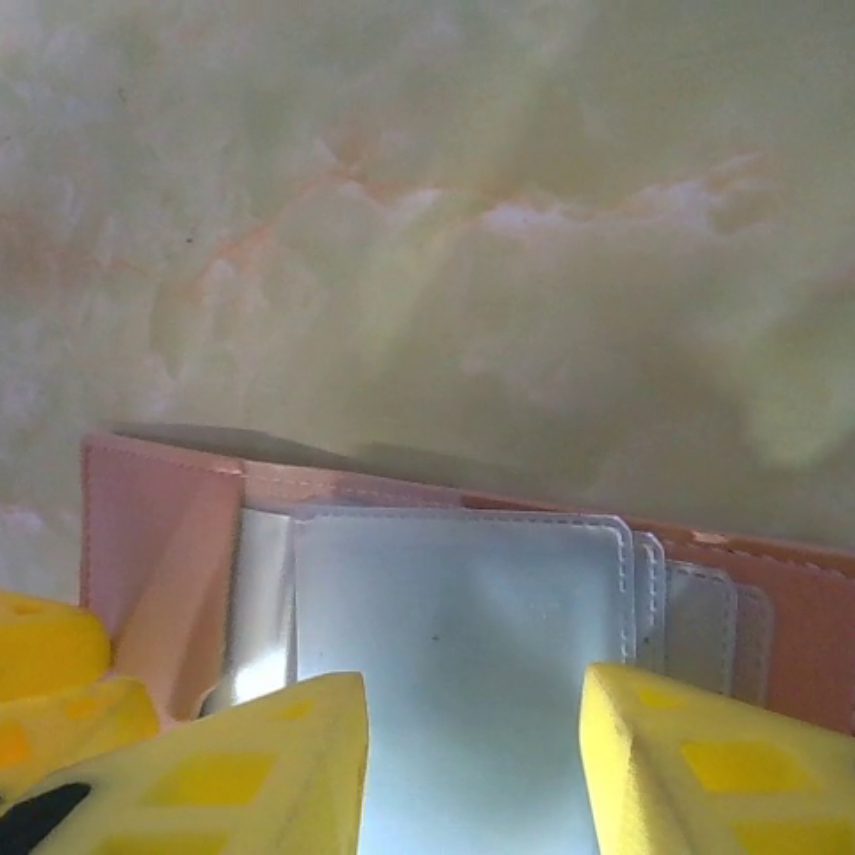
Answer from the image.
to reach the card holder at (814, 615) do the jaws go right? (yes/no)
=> yes
